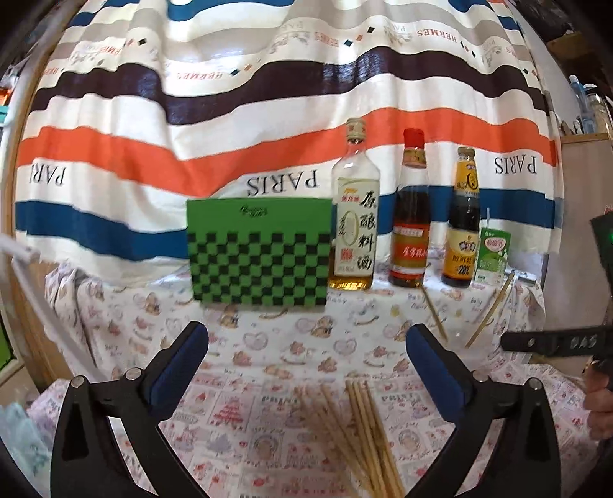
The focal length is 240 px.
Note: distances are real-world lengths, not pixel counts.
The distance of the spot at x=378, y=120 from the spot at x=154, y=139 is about 343 millimeters.
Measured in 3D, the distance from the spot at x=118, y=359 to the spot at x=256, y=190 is 421 millimeters.
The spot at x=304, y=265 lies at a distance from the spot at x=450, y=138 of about 329 millimeters.
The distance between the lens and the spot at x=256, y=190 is 390 millimeters.
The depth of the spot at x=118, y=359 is 310 millimeters.
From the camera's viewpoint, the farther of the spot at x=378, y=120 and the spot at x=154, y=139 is the spot at x=378, y=120.
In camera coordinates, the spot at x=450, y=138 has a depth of 310 millimeters.
